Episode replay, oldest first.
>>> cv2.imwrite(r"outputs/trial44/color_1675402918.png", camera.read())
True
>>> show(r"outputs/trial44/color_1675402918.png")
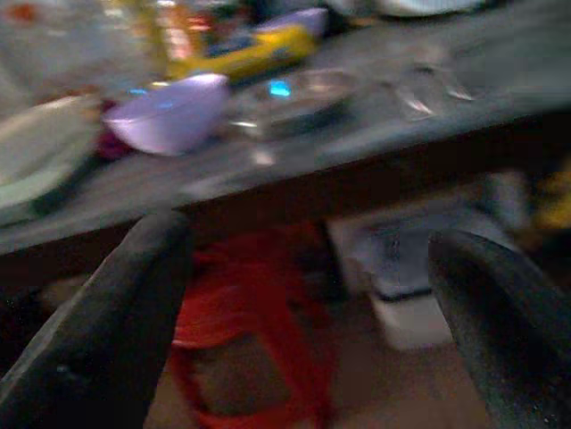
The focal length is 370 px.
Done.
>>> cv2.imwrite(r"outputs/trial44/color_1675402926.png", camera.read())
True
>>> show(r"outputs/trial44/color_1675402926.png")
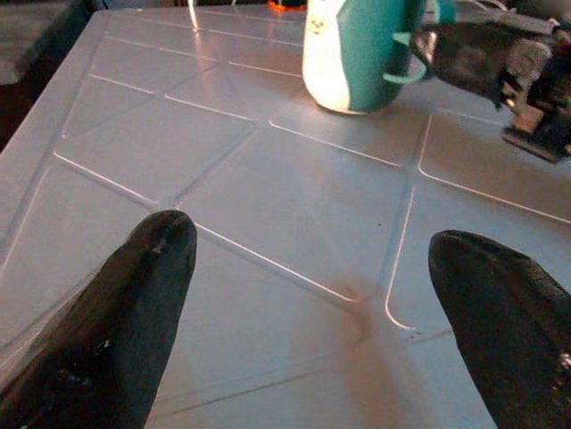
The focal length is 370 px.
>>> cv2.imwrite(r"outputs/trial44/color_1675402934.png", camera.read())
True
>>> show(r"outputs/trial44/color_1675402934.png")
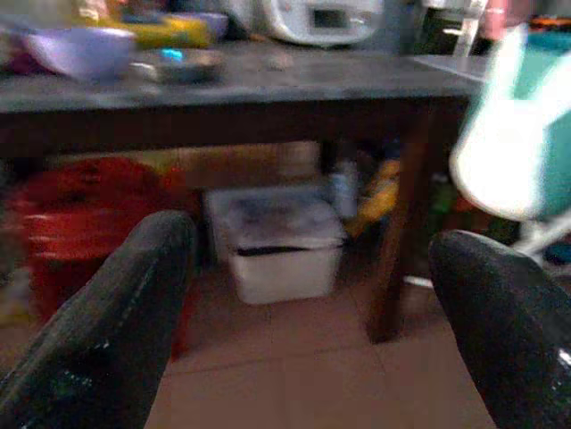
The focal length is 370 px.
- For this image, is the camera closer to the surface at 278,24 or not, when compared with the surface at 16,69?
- Nope.
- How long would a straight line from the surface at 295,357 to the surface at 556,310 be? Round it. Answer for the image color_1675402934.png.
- 37 inches.
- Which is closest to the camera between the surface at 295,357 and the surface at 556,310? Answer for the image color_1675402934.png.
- The surface at 556,310.
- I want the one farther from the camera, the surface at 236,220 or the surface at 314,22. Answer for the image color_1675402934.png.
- The surface at 236,220.
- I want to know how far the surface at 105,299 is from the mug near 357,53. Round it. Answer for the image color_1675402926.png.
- 8 inches.
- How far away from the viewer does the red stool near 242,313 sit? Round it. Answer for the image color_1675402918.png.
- 24 inches.
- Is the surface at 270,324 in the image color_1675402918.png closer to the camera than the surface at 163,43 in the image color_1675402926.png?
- Nope.
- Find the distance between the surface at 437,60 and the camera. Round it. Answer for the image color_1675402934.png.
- 34 inches.
